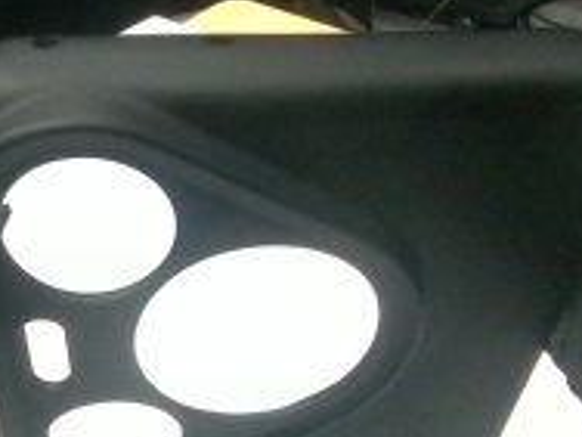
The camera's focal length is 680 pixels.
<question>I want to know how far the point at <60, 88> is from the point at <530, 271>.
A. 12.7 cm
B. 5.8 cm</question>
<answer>B.</answer>
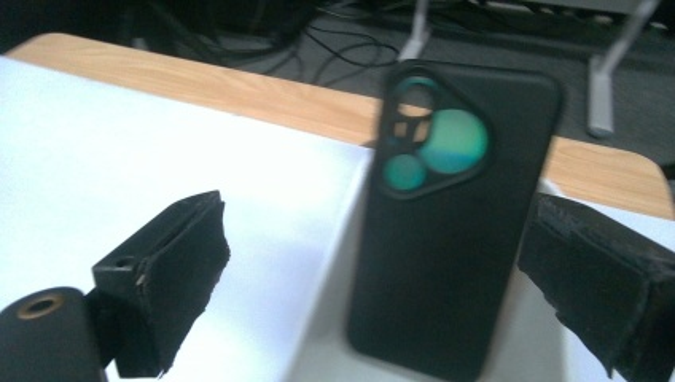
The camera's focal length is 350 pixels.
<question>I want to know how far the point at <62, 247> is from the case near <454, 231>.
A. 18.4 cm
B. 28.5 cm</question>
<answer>B.</answer>
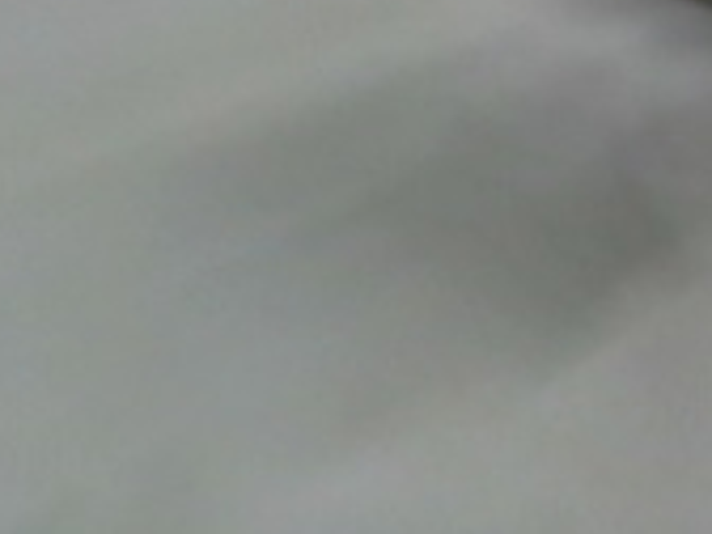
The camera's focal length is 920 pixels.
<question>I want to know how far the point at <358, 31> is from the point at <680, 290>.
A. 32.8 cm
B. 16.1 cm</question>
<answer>B.</answer>
